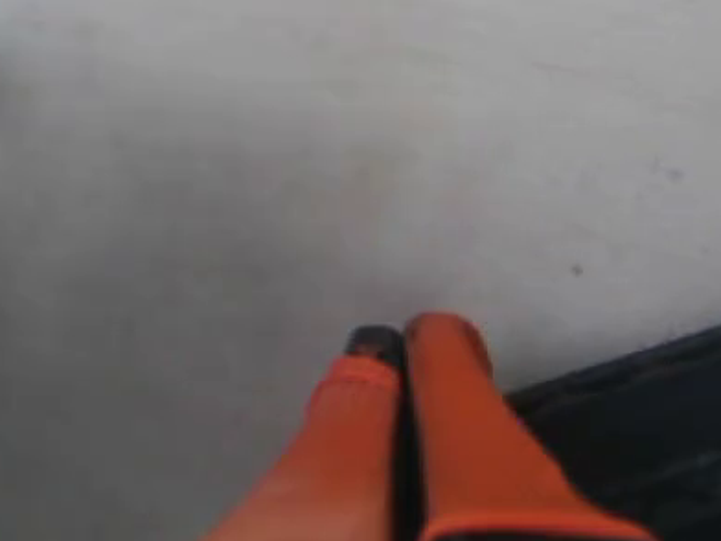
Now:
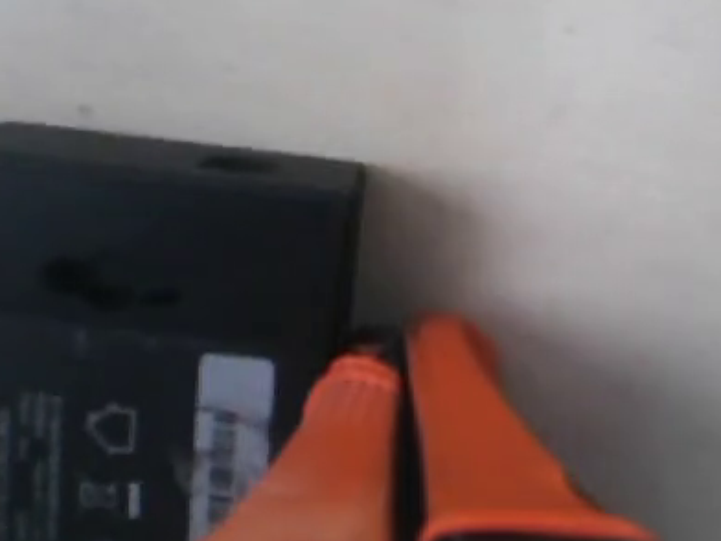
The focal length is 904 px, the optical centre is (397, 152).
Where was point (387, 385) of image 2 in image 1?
on the gripper
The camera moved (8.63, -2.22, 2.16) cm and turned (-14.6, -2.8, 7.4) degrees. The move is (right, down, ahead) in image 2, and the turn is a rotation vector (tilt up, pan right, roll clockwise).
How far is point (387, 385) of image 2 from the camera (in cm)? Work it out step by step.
Match in image 1: it moves with the camera, so can't triangulate
Depth ≈ 9.8 cm
